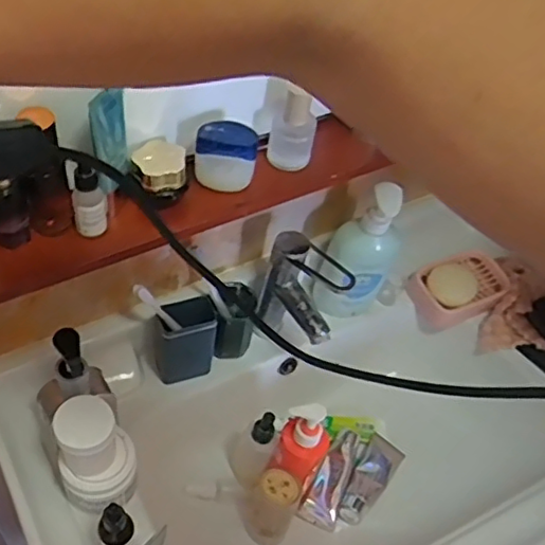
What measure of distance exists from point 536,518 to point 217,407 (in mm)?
392

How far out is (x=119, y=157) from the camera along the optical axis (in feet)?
1.900

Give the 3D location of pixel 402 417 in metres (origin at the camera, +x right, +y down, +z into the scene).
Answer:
(0.178, 0.211, 0.936)

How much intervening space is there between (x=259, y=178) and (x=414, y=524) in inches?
19.45

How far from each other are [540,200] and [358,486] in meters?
0.741

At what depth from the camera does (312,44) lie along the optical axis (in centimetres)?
20.7

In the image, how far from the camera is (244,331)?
0.847 m

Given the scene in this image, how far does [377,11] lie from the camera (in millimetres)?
200

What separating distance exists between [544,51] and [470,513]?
2.427 feet

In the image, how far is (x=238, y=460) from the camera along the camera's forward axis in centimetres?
85.8

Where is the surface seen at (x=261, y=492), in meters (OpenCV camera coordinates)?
(-0.017, 0.273, 0.771)

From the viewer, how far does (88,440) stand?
0.590 metres

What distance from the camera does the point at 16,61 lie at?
0.195 m

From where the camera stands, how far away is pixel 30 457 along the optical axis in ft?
2.239

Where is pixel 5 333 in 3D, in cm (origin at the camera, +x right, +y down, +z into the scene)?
(-31.5, 7.2, 69.5)

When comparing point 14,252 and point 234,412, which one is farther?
point 234,412

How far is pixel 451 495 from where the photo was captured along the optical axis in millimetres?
832

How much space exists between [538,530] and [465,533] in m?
0.073

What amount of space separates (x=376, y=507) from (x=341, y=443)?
3.70 inches

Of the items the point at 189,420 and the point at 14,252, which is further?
the point at 189,420
